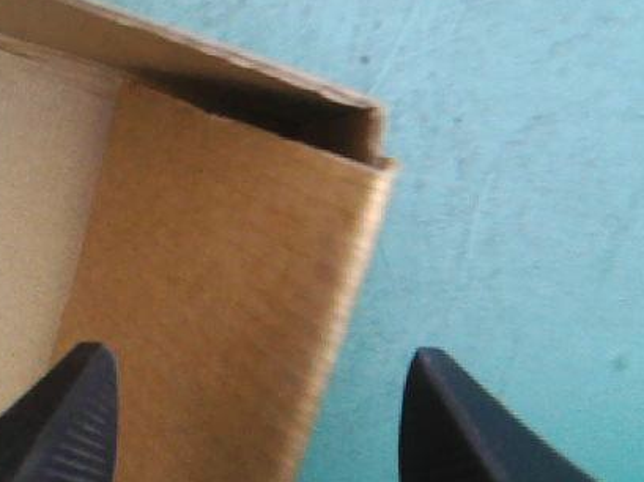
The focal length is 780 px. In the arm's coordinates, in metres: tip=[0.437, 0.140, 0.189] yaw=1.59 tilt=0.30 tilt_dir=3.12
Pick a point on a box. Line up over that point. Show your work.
Box: at (7, 170)
Where the gripper would land: (260, 400)
Gap right in the picture ~ -0.066 m
Gap up in the picture ~ 0.032 m
Picture right, in the arm's axes = (cos(yaw), sin(yaw)) = (cos(1.59), sin(1.59)) = (-0.019, 1.000)
Picture up, in the arm's axes = (-sin(yaw), cos(yaw)) = (-1.000, -0.019)
Move = gap right * picture right + gap up * picture up = -0.066 * (-0.019, 1.000) + 0.032 * (-1.000, -0.019) = (-0.031, -0.067) m
Goal = tip + move = (0.437, 0.140) + (-0.031, -0.067) = (0.406, 0.073) m
Distance to move = sqrt((-0.031)**2 + (-0.067)**2) = 0.074 m
Lined up to begin with (within 0.02 m)? 0.074 >= 0.02, so no
